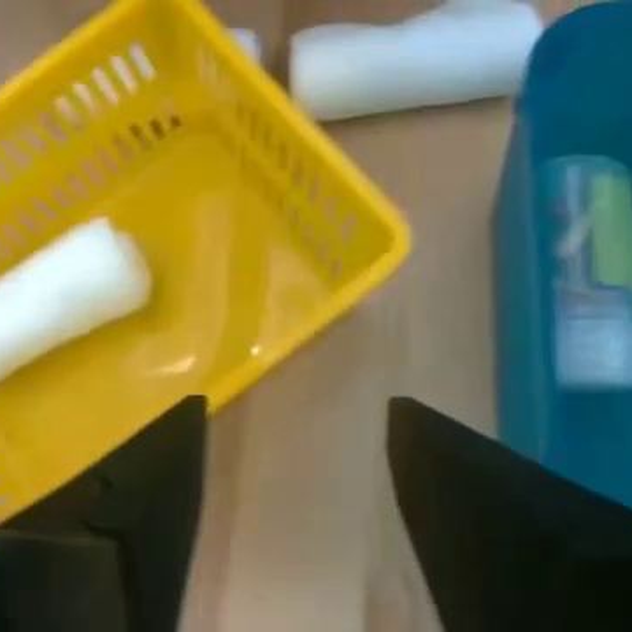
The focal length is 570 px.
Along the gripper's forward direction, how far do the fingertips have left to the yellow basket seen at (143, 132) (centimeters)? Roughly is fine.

Looks like 12 centimeters.

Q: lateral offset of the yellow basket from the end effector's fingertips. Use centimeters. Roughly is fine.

Best guess: 5 centimeters left.

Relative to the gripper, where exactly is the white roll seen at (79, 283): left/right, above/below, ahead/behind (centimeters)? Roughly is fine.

7 centimeters left, 0 centimeters up and 8 centimeters forward in the gripper frame.

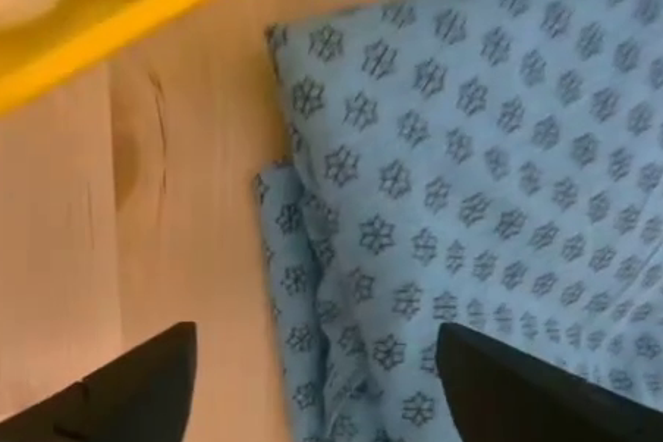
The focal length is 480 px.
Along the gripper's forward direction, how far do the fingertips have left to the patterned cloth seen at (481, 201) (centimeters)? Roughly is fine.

Looks like 5 centimeters.

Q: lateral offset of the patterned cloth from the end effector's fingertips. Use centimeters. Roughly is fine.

Best guess: 5 centimeters right.

